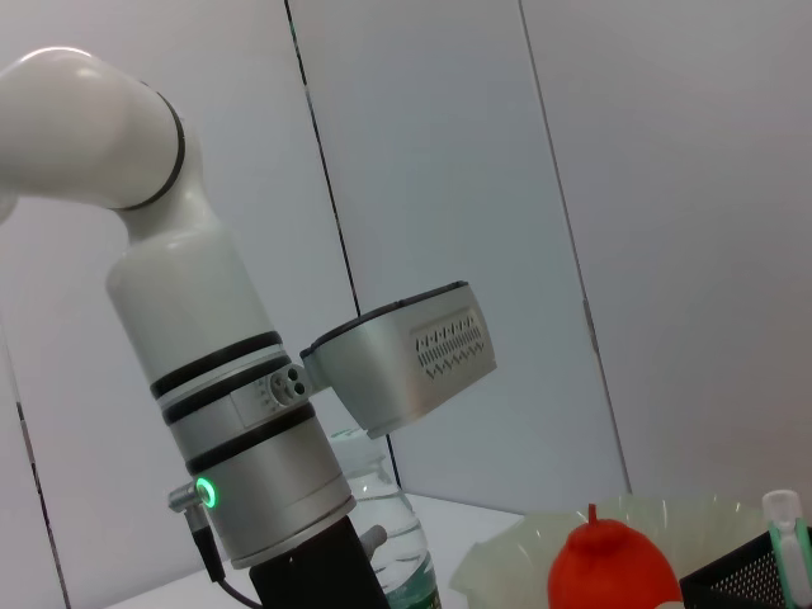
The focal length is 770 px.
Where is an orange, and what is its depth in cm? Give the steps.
Location: (608, 571)
Opposite edges: (556, 556), (665, 556)
Apparent span = 665 − 556 = 109 px
Actual span ≈ 7.0 cm
Distance from the camera = focal length × actual span ÷ apparent span = 770 × 7.0 ÷ 109 = 49.4 cm
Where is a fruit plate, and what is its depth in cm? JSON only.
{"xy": [508, 563], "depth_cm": 56.3}
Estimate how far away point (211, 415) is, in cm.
32.6
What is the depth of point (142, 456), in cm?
87.5
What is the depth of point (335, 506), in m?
0.33
